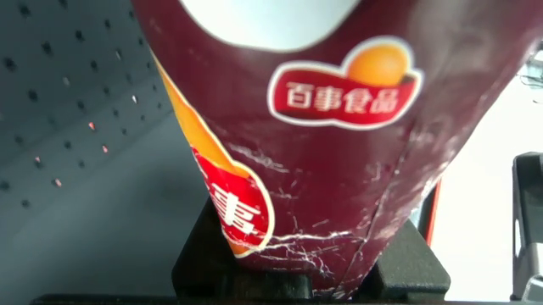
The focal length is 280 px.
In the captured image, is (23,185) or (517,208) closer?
(23,185)

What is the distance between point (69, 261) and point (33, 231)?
0.140ft

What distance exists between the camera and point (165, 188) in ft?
0.832

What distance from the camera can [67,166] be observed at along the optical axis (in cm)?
23.6

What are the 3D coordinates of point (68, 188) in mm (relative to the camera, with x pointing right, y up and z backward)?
(-180, -29, -242)

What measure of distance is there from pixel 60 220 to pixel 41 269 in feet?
0.131

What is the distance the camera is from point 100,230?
22.1cm

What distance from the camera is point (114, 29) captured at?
227 millimetres

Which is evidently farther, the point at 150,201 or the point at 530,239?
the point at 530,239

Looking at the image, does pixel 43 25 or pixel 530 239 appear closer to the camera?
pixel 43 25

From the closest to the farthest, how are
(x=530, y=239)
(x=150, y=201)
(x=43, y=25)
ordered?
1. (x=43, y=25)
2. (x=150, y=201)
3. (x=530, y=239)

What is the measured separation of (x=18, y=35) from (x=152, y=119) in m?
0.138

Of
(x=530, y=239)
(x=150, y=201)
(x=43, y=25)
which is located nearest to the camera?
(x=43, y=25)

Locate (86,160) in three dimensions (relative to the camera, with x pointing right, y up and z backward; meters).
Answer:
(-0.169, -0.004, -0.250)

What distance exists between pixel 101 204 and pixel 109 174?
0.108 feet

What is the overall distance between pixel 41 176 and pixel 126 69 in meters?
0.114

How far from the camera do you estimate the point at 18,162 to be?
20.2 centimetres

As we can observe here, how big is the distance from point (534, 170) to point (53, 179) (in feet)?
2.137

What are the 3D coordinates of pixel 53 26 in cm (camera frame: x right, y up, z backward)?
(-15.1, 9.0, -18.9)

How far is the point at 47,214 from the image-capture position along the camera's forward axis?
22.5 cm

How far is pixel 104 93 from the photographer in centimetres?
24.3

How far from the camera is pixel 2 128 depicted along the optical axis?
0.186 meters

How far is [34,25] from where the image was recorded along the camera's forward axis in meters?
0.180
